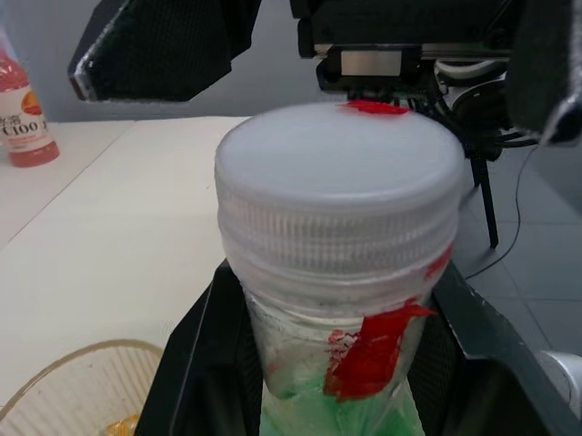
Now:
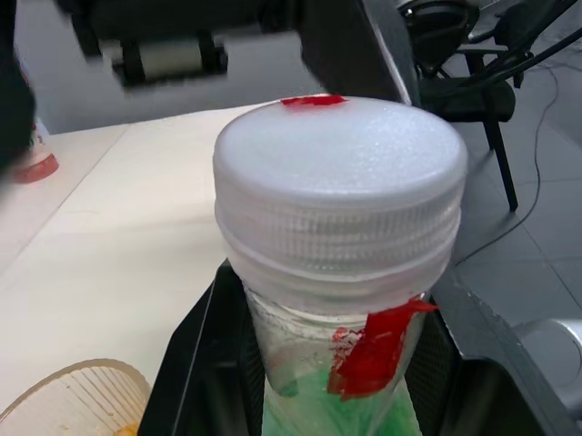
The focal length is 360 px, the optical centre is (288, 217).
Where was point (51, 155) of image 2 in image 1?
[53, 142]
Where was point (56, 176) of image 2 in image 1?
[57, 163]
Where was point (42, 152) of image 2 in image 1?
[44, 137]
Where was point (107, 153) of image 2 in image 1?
[111, 146]
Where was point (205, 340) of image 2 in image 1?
on the gripper
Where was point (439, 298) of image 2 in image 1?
on the gripper
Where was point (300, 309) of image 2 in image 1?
moved
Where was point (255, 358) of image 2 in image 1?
on the gripper
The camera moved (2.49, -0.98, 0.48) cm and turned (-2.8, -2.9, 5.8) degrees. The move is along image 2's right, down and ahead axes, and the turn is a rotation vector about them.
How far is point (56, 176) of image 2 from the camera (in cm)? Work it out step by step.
Match in image 1: (57, 163)
Lens distortion: small
Without the rotation = (57, 163) rotated by (2.8, 2.9, -5.8) degrees = (75, 169)
Parallax in x = 75 - 56 = 19 px
Pixels from centre = 75 - 288 = -213 px
Depth = (focal length * move right - pixels from centre * move ahead) / parallax = (360 * 2.49 - (-213) * 0.48) / 19 = (896.4 - (-102.24)) / 19 = 998.64 / 19 = 52.6 cm
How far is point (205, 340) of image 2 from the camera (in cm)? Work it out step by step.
Match in image 1: it moves with the camera, so can't triangulate
Depth ≈ 5.9 cm
